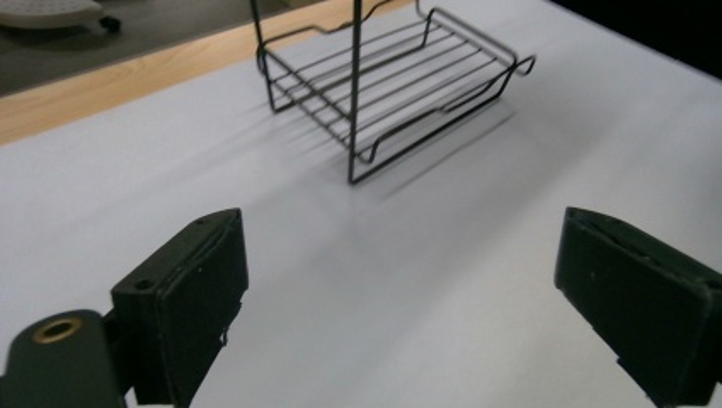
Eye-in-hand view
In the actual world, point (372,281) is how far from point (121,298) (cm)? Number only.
18.7
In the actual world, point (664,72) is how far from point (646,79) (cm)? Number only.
3.7
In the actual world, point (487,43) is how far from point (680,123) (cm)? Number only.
21.2
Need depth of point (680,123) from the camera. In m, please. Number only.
0.365
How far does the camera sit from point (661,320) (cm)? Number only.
6.5
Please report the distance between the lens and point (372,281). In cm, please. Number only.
23.8
